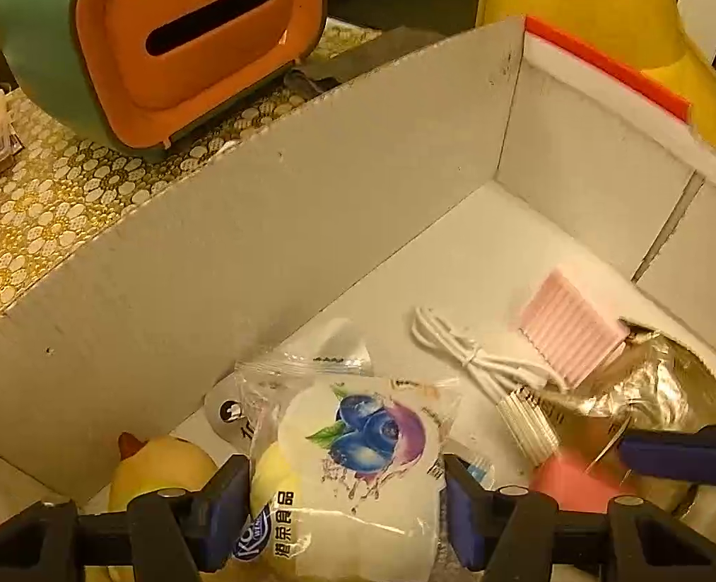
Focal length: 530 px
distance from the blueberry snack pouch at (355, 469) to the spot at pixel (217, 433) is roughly 10 cm
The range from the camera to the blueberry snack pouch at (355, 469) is 12 cm.
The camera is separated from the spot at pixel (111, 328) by 15 cm.
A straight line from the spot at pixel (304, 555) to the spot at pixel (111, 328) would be 9 cm long.
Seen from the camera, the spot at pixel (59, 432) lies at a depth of 15 cm.
